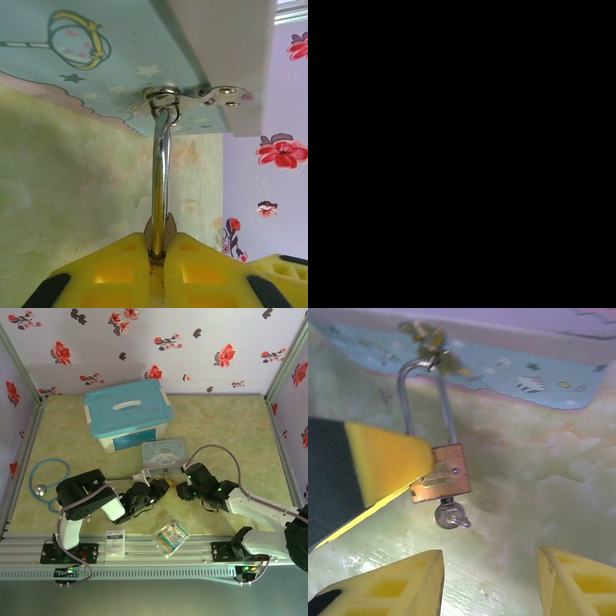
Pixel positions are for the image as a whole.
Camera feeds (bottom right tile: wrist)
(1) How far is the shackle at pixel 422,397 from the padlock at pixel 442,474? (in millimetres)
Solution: 78 mm
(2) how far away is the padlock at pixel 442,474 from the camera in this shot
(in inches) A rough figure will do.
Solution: 5 in
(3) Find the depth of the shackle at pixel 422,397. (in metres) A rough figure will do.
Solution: 0.18 m
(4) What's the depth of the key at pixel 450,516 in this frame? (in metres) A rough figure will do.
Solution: 0.13 m
